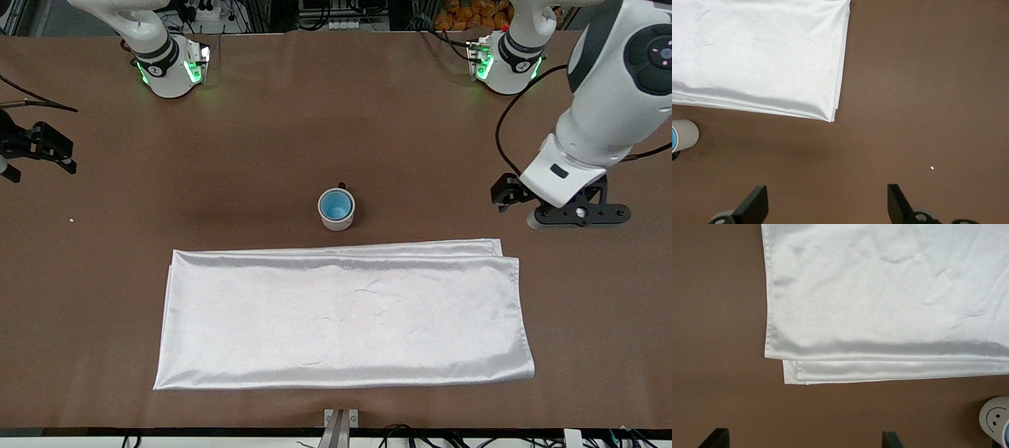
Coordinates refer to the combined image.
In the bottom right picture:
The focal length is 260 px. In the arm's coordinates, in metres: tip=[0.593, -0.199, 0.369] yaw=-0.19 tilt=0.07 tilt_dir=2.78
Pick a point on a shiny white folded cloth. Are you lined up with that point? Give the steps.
Shiny white folded cloth: pixel (900, 281)
Going straight down, the gripper lands at: (829, 361)
Error right in the picture: about 0.142 m
Error up in the picture: about 0.155 m
Picture right, in the arm's axes = (cos(yaw), sin(yaw)) = (cos(-0.19), sin(-0.19)) = (0.982, -0.189)
Picture up, in the arm's axes = (-sin(yaw), cos(yaw)) = (0.189, 0.982)
Move = error right * picture right + error up * picture up = 0.142 * (0.982, -0.189) + 0.155 * (0.189, 0.982) = (0.169, 0.125) m
Goal = tip + move = (0.593, -0.199) + (0.169, 0.125) = (0.762, -0.074) m
Length of the move = sqrt(0.169^2 + 0.125^2) = 0.210 m
Lined up (within 0.02 m)? 0.210 >= 0.02, so no
